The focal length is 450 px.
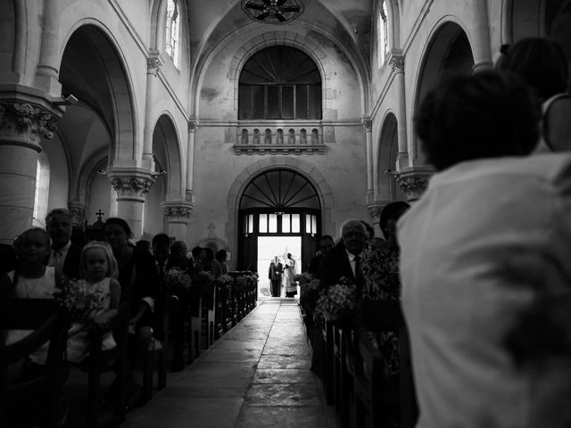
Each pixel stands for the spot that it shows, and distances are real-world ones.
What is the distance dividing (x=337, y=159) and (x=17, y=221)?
11999 millimetres

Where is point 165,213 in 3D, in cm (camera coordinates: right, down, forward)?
(-419, -2, 1587)

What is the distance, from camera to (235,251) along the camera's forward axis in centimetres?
1631

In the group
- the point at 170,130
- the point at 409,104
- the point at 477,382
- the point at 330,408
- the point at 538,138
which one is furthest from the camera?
the point at 170,130

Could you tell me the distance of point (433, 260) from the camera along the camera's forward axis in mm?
839

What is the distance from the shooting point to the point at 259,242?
18.5 metres

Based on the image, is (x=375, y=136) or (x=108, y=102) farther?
(x=375, y=136)

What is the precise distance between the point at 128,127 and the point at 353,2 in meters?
8.89

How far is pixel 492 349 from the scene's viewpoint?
754 mm

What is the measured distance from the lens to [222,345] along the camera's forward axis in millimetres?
7082

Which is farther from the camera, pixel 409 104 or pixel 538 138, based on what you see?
pixel 409 104

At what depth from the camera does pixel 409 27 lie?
11094mm

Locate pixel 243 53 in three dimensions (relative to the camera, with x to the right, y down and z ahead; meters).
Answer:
(-1.62, -6.15, 17.34)

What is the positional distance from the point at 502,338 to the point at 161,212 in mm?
20122

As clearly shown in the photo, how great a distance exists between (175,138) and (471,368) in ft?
50.0

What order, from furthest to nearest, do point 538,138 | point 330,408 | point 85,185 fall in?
1. point 85,185
2. point 330,408
3. point 538,138

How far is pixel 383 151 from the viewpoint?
1497cm

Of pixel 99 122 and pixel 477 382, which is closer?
pixel 477 382

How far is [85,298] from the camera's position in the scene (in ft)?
9.50

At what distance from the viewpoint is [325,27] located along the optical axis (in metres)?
16.8

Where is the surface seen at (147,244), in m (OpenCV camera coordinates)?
(-1.86, 0.42, 6.14)

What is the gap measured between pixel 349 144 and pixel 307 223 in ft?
10.9

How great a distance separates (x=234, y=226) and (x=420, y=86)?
8.45 metres
